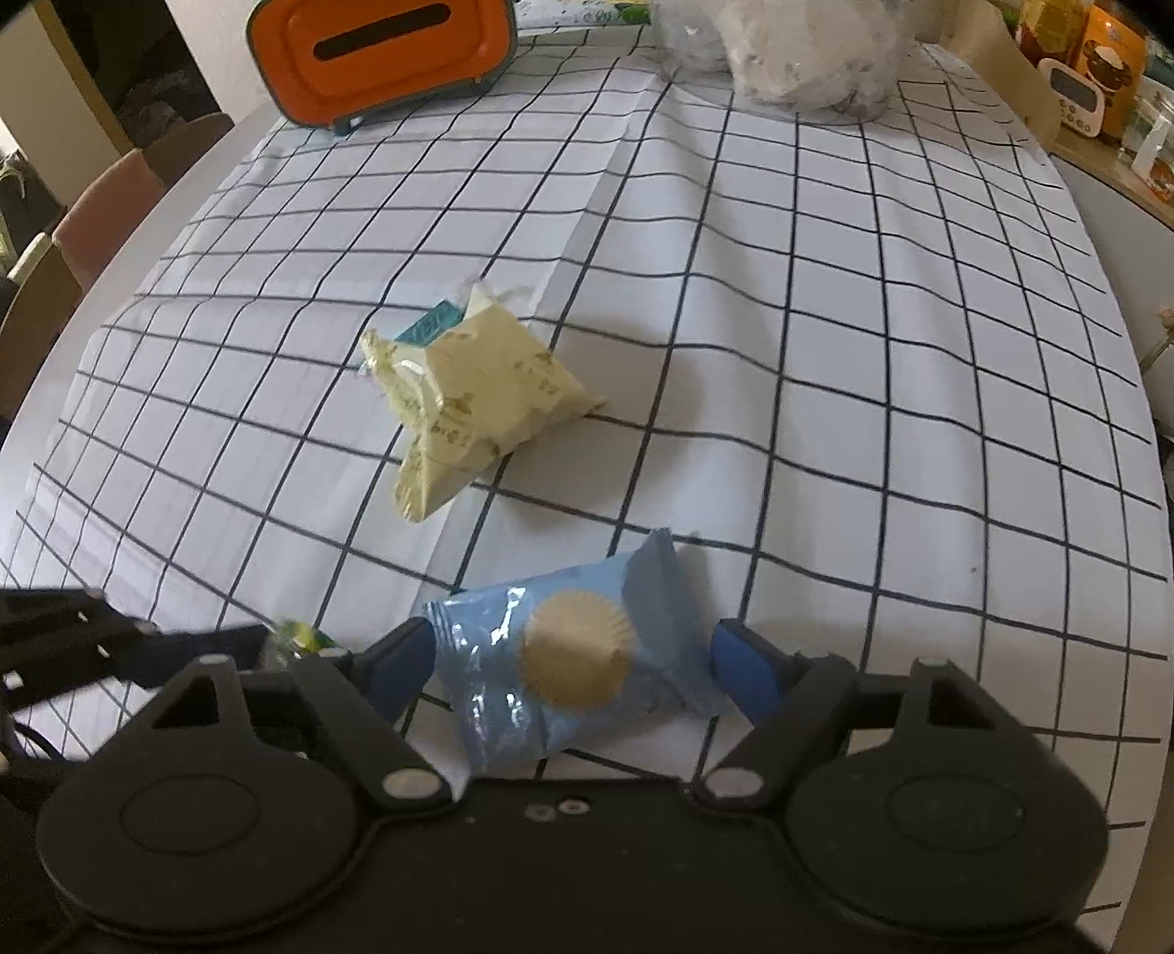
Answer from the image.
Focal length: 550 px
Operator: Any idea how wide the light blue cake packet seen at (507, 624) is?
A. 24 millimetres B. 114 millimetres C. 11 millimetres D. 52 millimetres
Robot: D. 52 millimetres
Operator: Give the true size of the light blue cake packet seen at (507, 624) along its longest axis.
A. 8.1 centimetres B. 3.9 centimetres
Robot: A. 8.1 centimetres
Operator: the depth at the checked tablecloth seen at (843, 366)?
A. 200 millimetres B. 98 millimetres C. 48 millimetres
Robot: A. 200 millimetres
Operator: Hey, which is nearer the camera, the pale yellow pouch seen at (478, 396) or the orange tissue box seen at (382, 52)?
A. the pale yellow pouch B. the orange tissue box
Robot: A. the pale yellow pouch
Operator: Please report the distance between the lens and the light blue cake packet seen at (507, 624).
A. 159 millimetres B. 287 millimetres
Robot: A. 159 millimetres
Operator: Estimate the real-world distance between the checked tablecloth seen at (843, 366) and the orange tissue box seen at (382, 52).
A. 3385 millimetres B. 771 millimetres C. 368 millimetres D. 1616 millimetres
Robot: C. 368 millimetres
